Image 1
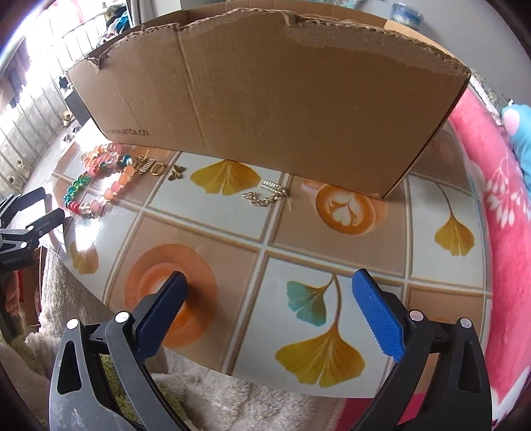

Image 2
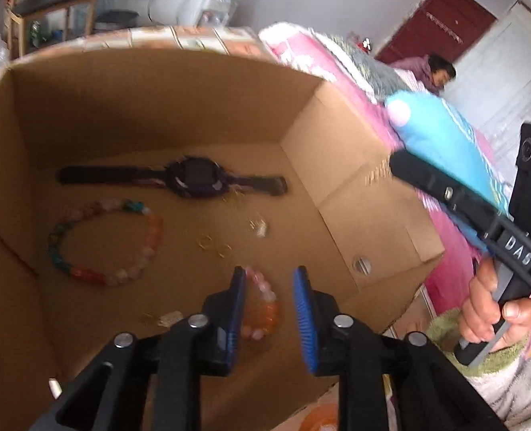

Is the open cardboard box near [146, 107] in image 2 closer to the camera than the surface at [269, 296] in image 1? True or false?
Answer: false
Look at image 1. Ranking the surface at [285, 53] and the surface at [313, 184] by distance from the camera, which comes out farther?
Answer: the surface at [313, 184]
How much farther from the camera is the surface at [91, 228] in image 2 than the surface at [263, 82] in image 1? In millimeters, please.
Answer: 74 millimeters
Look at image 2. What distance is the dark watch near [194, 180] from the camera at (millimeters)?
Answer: 201 millimeters
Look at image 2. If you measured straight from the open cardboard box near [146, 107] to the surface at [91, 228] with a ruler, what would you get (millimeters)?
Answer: 103 millimeters
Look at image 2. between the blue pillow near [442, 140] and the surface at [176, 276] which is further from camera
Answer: the blue pillow near [442, 140]
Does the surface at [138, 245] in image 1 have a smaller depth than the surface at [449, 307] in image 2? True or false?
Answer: true
